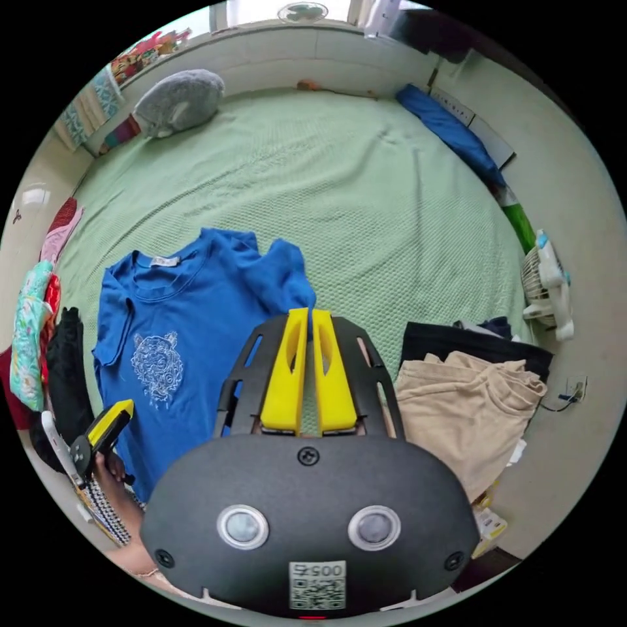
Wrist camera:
[INFO] the spot at pixel (369,320) camera range: 244 mm.
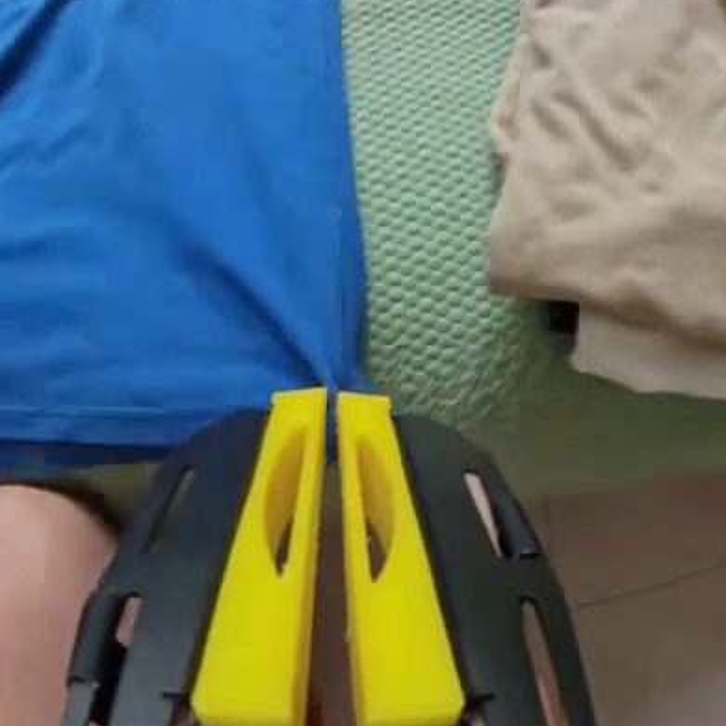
[INFO] the spot at pixel (192,138) camera range: 222 mm.
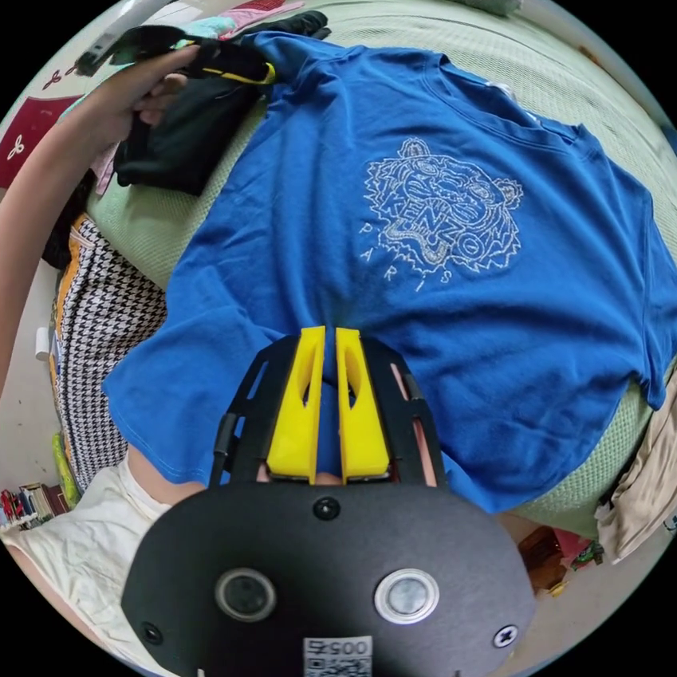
[INFO] the spot at pixel (150,297) camera range: 519 mm.
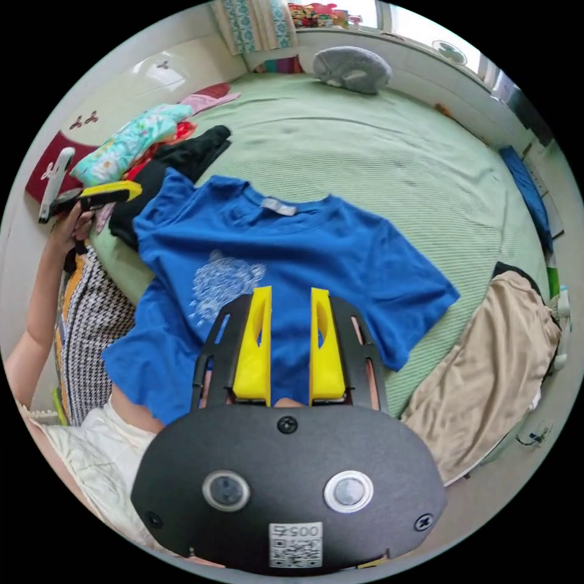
[INFO] the spot at pixel (386,330) camera range: 211 mm.
